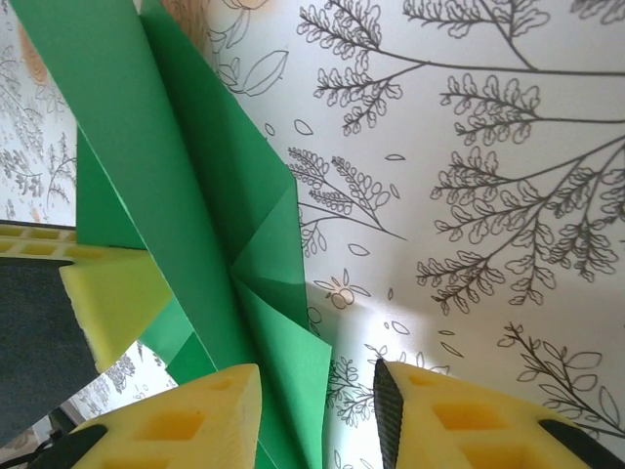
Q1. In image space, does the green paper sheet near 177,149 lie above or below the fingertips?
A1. In the picture, the green paper sheet near 177,149 is above the fingertips.

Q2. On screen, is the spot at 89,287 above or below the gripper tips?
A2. The spot at 89,287 appears above the gripper tips in the picture.

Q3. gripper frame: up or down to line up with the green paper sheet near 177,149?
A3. Move up.

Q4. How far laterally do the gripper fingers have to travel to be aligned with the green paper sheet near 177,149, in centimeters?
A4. It comes to 4.5 centimeters to the left.

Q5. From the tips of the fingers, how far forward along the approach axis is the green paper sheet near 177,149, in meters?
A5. Roughly 0.053 meters.

